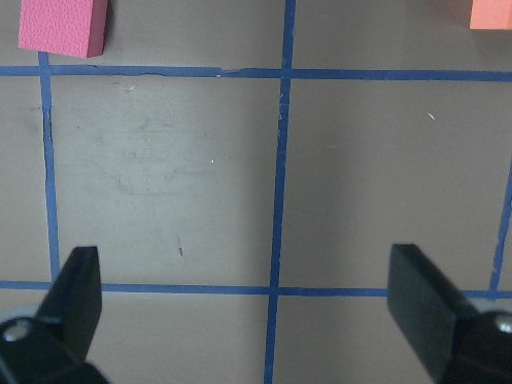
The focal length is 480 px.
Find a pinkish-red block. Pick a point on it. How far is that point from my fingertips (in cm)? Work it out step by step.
Where the fingertips would meet: at (244, 252), depth ≈ 15.9 cm
Pinkish-red block: at (62, 15), depth ≈ 41.1 cm
Forward = object depth - fingertip depth = 41.1 - 15.9 = 25.2 cm
Right of the fingertips ≈ -13.7 cm
Down from the fingertips ≈ -14.1 cm
Straight-line distance = √(forward² + right² + down²) = √(25.2² + (-13.7)² + (-14.1)²) = 32.0 cm
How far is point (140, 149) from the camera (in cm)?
50.1
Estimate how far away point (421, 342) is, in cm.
12.2
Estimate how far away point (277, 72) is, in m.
0.48
